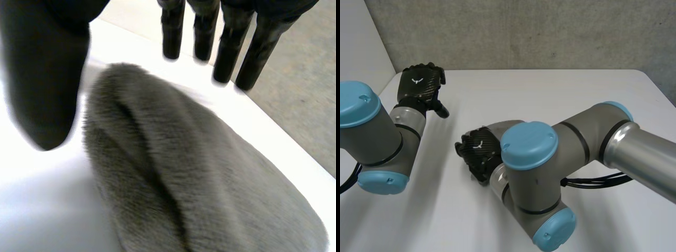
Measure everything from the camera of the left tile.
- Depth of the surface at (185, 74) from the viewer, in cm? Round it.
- approx. 58 cm
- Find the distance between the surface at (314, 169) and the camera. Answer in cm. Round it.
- approx. 52 cm
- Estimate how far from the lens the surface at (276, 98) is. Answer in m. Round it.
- approx. 0.68 m
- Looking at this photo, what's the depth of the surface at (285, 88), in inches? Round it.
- approx. 26 in
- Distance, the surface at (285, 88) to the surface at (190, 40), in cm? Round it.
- approx. 36 cm
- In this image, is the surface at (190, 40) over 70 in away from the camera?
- no
